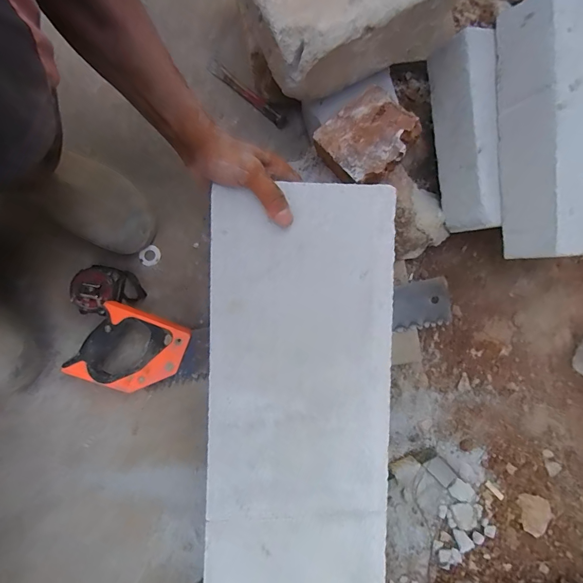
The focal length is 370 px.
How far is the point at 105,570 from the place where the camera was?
507mm

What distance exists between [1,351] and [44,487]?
0.661 feet

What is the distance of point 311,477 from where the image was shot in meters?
0.393

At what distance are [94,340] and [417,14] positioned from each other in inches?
21.73

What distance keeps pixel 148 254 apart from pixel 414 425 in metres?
0.483

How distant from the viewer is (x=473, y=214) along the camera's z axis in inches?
19.33

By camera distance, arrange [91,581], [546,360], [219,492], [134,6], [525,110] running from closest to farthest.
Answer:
[134,6] → [219,492] → [525,110] → [91,581] → [546,360]

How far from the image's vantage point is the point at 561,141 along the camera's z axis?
0.415 m

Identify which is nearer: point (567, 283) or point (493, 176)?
point (493, 176)

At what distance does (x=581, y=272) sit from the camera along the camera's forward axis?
632mm

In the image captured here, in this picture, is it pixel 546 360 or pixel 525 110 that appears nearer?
pixel 525 110

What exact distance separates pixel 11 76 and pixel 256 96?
42.1 cm

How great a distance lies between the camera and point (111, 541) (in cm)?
51.6

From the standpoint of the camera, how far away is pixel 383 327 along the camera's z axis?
393 mm

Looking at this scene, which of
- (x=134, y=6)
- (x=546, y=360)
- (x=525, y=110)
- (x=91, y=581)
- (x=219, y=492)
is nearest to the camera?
(x=134, y=6)

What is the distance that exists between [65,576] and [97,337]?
0.325 m

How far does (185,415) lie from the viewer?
529 millimetres

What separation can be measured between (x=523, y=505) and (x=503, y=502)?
0.028 meters

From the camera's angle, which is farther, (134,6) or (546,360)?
(546,360)

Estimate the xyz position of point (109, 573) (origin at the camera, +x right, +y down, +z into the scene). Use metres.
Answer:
(-0.249, 0.387, 0.507)

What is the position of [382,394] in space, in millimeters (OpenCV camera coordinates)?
(98, 110, 396)

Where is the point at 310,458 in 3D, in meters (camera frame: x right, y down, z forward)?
(0.020, 0.176, 0.391)

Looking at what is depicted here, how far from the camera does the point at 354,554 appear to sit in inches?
15.63
